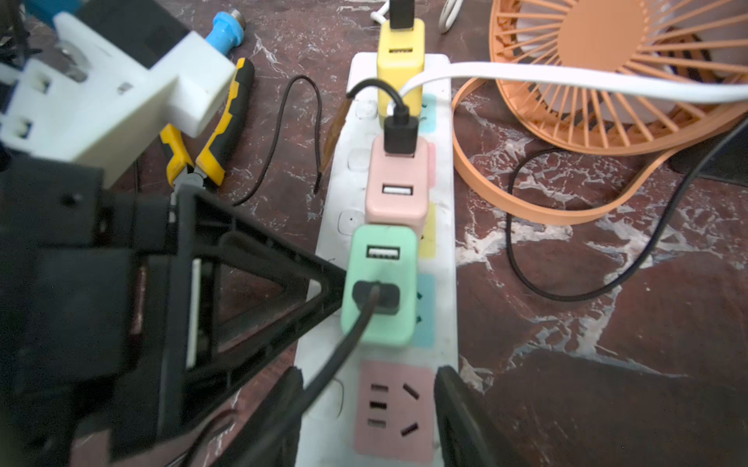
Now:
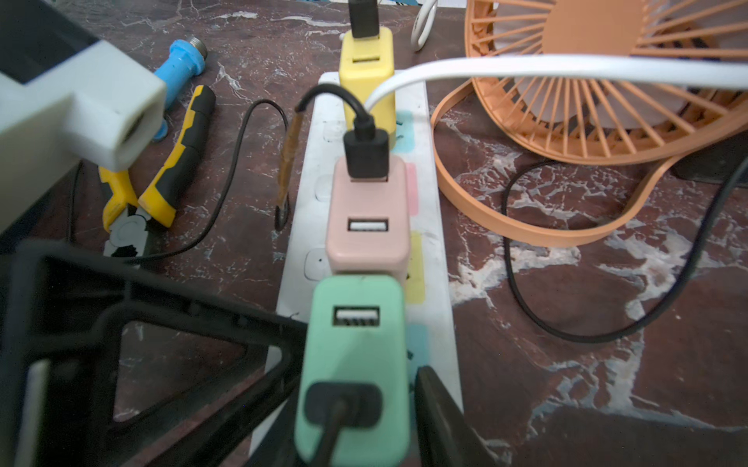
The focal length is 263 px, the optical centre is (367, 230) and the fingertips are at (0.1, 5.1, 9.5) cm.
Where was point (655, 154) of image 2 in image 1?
[645, 148]
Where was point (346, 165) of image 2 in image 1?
[382, 143]
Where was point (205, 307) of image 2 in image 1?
[275, 243]
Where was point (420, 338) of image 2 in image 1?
[428, 285]
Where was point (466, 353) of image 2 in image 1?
[464, 303]
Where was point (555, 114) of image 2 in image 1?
[564, 106]
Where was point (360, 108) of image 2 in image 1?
[400, 100]
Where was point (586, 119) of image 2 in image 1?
[590, 113]
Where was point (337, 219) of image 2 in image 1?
[374, 183]
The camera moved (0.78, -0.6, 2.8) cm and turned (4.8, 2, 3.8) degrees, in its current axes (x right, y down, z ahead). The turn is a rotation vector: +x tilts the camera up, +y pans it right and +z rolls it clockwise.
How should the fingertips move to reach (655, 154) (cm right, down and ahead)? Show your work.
In image 1: (645, 148)
Lens distortion: small
Without the rotation = (645, 148) rotated by (-4.8, -2, -3.8) degrees = (615, 157)
Shift in x = 615 - 655 = -40 px
Pixels from centre = 615 - 367 = 248 px
Depth = (focal length · move right - pixels from centre · move ahead) / shift = (263 · 0.78 - 248 · 2.8) / (-40) = (205.14 - 694.4) / (-40) = -489.26 / (-40) = 12.2 cm
Right of the camera ≈ 13.4 cm
Down from the camera ≈ -3.3 cm
From the fingertips = (right, down, depth) - fingertips = (13.4, -3.3, 12.2) - (0.1, 5.1, 9.5) = (13.3, -8.4, 2.7) cm
Is that point where the fingertips would close? no
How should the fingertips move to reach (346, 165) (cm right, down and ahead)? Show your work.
In image 1: (382, 143)
Lens distortion: small
Without the rotation = (382, 143) rotated by (-4.8, -2, -3.8) degrees = (368, 166)
Shift in x = 368 - 346 = 22 px
Pixels from centre = 368 - 367 = 1 px
Depth = (focal length · move right - pixels from centre · move ahead) / shift = (263 · 0.78 - 1 · 2.8) / 22 = (205.14 - 2.8) / 22 = 202.34 / 22 = 9.2 cm
Right of the camera ≈ -0.8 cm
Down from the camera ≈ -2.1 cm
From the fingertips = (right, down, depth) - fingertips = (-0.8, -2.1, 9.2) - (0.1, 5.1, 9.5) = (-0.9, -7.2, -0.3) cm
Is that point where the fingertips would close? no
